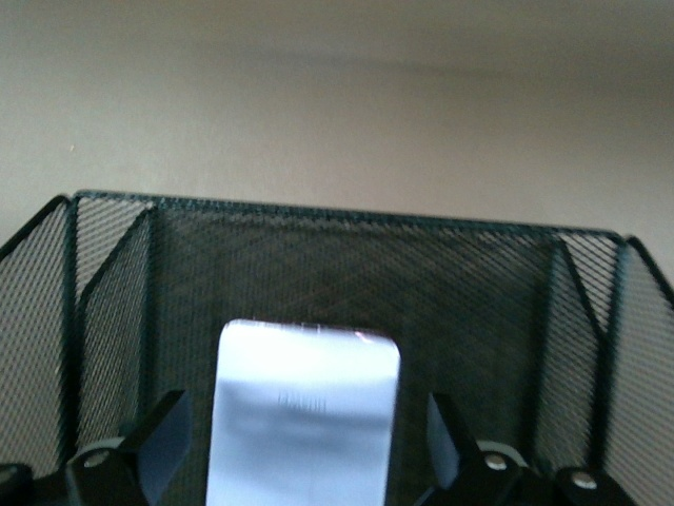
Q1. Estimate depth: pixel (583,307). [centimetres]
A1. 20.5 centimetres

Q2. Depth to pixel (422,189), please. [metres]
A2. 0.243 metres

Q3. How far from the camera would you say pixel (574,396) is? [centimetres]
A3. 20.8 centimetres

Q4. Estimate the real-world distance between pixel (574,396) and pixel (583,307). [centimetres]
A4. 4.7 centimetres

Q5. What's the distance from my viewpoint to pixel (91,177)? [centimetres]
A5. 24.9 centimetres

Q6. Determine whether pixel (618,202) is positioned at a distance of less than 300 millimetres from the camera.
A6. Yes

